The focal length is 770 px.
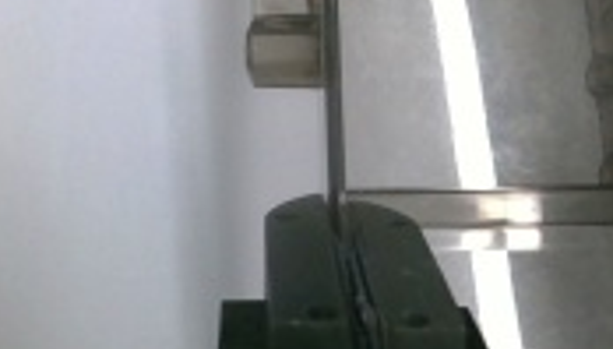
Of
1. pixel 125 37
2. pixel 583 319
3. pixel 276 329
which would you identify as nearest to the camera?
pixel 276 329

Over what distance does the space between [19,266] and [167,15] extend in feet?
0.26

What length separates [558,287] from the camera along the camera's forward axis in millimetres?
190

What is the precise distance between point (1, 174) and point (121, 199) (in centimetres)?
3.3

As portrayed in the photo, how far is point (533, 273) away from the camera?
19.1 cm

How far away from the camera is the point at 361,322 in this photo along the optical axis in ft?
0.27

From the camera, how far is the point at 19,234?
0.630ft

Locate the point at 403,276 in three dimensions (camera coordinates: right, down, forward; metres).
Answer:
(0.011, 0.012, 0.087)

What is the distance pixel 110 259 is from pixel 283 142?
0.05m

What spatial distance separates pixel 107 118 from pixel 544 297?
4.76 inches

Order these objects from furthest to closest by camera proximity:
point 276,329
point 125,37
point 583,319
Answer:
point 125,37, point 583,319, point 276,329

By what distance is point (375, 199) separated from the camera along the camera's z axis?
0.20 metres

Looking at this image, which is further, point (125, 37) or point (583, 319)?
point (125, 37)

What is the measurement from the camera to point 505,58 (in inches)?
8.24

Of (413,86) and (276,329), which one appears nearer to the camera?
(276,329)

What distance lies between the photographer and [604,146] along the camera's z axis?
201mm

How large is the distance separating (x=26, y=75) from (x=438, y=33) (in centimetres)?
11.2

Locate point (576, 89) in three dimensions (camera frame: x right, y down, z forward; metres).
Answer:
(0.070, -0.022, 0.206)

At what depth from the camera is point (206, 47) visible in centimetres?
21.1

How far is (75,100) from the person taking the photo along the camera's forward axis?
204mm

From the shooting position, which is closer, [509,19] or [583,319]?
[583,319]

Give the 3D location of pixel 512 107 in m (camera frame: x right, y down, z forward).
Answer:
(0.054, -0.017, 0.205)

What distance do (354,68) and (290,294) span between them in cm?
13.4
